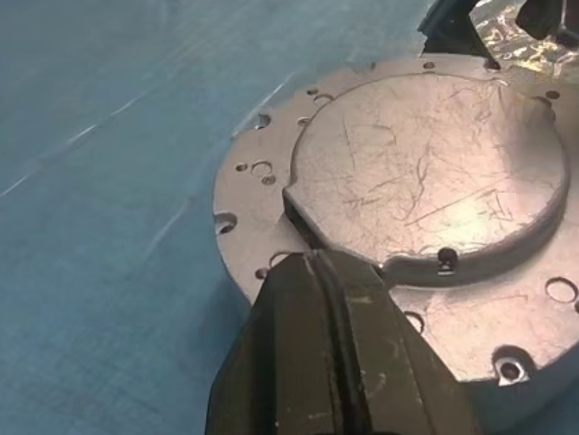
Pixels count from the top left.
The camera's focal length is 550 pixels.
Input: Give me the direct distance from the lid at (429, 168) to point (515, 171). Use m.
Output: Measured point to point, the lid at (429, 168) and point (515, 171) are 0.017 meters apart.
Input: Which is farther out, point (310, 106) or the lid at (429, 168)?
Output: Between point (310, 106) and the lid at (429, 168), the object deeper in the scene is point (310, 106).
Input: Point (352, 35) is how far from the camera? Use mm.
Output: The camera is separated from point (352, 35) by 292 millimeters.
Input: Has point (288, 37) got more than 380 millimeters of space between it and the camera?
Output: no
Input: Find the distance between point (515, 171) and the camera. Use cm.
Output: In this image, the depth of point (515, 171) is roughly 11.7 centimeters.
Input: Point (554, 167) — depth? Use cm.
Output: The camera is separated from point (554, 167) by 11.6 centimeters.
